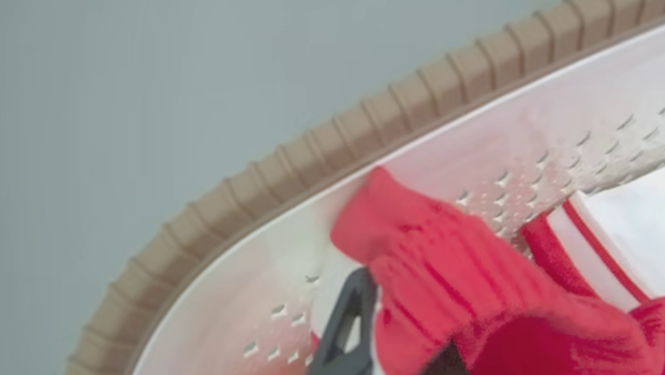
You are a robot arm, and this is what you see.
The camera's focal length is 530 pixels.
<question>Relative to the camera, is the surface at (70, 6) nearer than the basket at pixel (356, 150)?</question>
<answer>no</answer>
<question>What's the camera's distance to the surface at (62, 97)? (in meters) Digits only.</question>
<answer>0.34</answer>
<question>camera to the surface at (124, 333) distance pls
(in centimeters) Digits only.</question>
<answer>11</answer>
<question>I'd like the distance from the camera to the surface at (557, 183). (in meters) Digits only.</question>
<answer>0.16</answer>
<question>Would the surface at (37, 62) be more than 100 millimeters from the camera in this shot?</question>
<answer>yes</answer>
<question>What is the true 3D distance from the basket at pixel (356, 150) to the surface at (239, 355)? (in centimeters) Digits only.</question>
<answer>7</answer>
